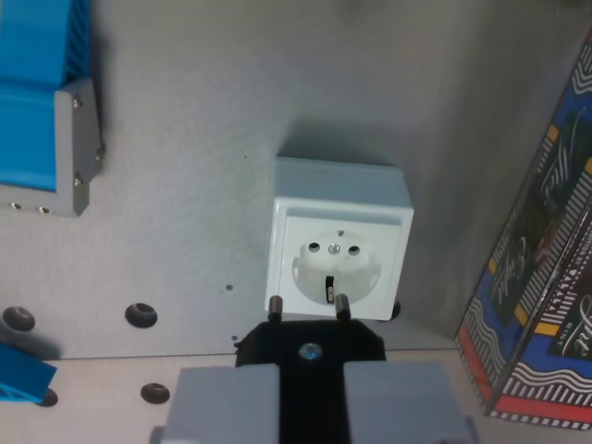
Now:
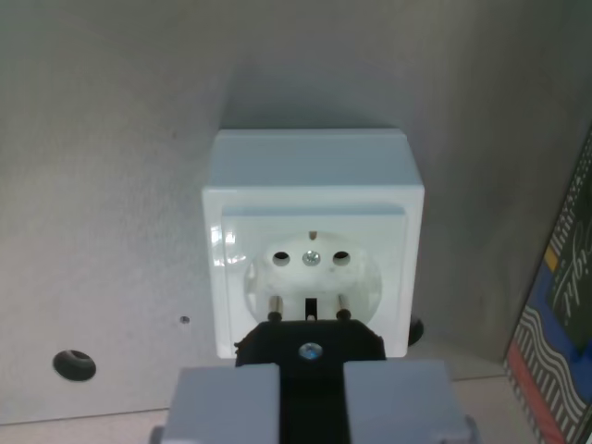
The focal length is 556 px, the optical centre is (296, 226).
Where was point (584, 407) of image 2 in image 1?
[504, 363]
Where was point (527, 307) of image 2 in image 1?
[474, 298]
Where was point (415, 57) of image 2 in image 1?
[414, 122]
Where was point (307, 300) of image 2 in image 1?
[327, 277]
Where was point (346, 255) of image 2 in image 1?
[357, 249]
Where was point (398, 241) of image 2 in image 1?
[394, 242]
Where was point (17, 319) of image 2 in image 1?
[106, 277]
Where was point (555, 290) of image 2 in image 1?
[493, 287]
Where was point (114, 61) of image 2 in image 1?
[213, 105]
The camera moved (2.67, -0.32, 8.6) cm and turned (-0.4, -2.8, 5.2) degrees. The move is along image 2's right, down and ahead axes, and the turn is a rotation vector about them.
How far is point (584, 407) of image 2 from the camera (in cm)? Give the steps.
Same point in image 1: (504, 363)
Lens distortion: small
Without the rotation = (504, 363) rotated by (0.4, 2.8, -5.2) degrees = (547, 341)
Shift in y = 341 − 407 = -66 px
Pixels from centre = 341 − 226 = 115 px
Depth = (focal length × move down − pixels from centre × move ahead) ÷ shift = (556 × (-0.32) − 115 × 8.6) ÷ (-66) = (-177.92 − 989) ÷ (-66) = -1166.92 ÷ (-66) = 17.7 cm
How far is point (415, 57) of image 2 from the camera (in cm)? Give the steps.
Same point in image 1: (414, 122)
Lens distortion: small
Without the rotation = (414, 122) rotated by (0.4, 2.8, -5.2) degrees = (433, 105)
Shift in y = 105 − 57 = 48 px
Pixels from centre = 105 − 226 = -121 px
Depth = (focal length × move down − pixels from centre × move ahead) ÷ shift = (556 × (-0.32) − (-121) × 8.6) ÷ 48 = (-177.92 − (-1040.6)) ÷ 48 = 862.68 ÷ 48 = 18.0 cm
